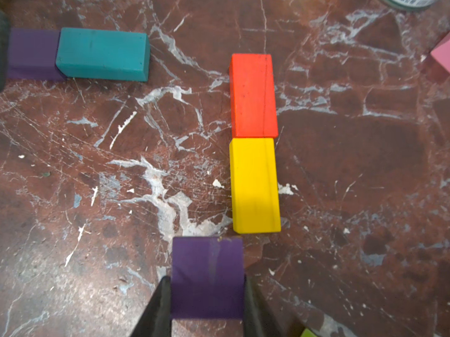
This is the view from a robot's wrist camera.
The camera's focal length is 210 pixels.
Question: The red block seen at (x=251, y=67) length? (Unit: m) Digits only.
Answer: 0.059

